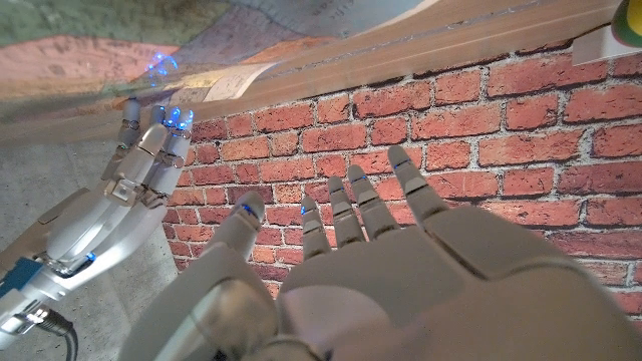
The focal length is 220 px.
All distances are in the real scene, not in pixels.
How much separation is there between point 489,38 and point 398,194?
340mm

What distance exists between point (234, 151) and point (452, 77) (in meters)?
0.614

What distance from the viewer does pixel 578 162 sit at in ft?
1.507

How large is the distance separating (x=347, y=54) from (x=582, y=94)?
494 millimetres

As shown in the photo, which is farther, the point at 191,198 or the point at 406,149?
the point at 191,198

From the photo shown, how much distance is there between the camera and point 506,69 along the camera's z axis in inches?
18.10

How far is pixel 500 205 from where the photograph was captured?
20.51 inches

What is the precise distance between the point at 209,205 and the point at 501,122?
86.7 cm

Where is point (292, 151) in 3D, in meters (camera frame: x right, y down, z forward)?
(-0.069, -0.091, 0.647)

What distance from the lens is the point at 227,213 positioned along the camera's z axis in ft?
2.574

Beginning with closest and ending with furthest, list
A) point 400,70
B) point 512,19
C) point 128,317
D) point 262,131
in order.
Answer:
1. point 512,19
2. point 400,70
3. point 262,131
4. point 128,317

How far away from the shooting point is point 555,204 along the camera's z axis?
0.488 meters

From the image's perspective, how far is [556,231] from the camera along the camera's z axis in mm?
500

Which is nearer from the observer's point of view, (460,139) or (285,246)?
(460,139)

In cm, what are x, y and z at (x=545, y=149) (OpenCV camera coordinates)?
(48.3, -7.0, 47.2)

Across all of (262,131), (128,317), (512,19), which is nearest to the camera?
(512,19)

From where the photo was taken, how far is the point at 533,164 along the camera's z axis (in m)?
0.484

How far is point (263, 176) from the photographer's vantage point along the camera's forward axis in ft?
2.296

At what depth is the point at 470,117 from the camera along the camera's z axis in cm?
49.7

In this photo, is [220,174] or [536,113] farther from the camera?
[220,174]

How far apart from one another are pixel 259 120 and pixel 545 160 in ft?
2.268

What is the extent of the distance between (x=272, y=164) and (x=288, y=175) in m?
0.059

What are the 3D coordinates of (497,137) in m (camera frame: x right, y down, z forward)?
(0.398, -0.098, 0.491)
